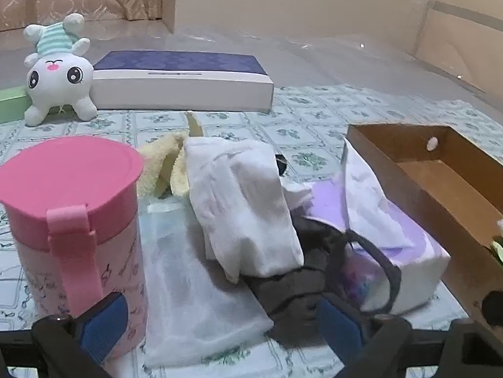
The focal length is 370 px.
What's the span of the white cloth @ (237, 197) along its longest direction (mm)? roughly 111 mm
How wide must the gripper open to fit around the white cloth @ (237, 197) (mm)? roughly 67 mm
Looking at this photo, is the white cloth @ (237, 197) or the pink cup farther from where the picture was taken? the white cloth
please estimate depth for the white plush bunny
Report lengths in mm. roughly 530 mm
